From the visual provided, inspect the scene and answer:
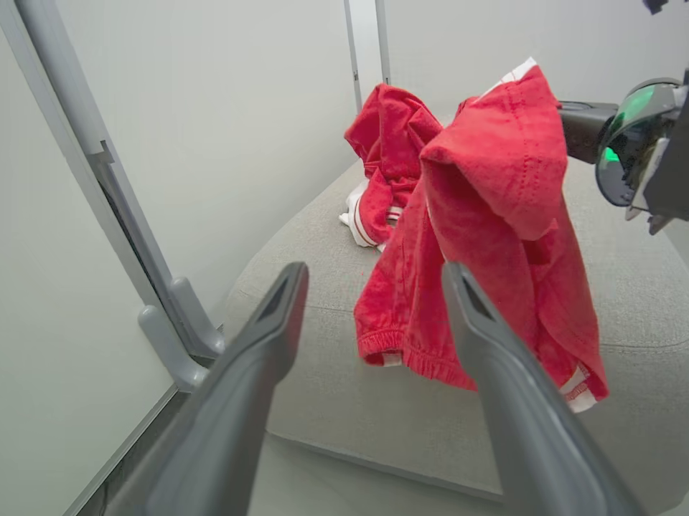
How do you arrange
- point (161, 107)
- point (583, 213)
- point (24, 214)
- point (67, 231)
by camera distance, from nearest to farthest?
point (583, 213), point (24, 214), point (67, 231), point (161, 107)

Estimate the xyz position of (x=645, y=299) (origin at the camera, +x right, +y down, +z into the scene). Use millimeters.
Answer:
(270, 39, 286)

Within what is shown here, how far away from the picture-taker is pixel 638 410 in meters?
0.263

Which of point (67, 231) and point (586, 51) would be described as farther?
point (586, 51)

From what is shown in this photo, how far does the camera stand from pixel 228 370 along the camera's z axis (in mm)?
76

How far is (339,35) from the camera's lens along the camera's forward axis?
123.4cm

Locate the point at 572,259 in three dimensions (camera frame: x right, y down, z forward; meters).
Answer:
(0.136, 0.001, 0.197)

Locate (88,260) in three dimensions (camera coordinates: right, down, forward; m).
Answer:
(-0.365, 0.003, 0.539)

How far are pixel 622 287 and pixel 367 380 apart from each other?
0.264 meters

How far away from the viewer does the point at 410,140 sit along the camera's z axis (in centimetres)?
38.8

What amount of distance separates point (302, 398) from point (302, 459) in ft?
0.781

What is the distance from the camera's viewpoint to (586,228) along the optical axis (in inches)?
14.48

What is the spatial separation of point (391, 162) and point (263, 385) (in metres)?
0.367

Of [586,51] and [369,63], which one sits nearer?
[586,51]

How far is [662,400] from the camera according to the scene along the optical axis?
0.256 meters

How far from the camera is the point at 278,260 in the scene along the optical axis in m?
0.466

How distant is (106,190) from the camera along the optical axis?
0.561 metres

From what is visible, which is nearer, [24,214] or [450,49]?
[24,214]

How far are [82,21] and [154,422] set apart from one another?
682mm

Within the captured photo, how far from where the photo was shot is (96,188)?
546mm

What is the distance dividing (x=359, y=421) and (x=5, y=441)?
433mm

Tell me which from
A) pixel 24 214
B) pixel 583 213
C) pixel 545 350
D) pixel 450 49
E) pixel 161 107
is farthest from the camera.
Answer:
pixel 450 49

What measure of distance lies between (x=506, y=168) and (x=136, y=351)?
2.166 ft
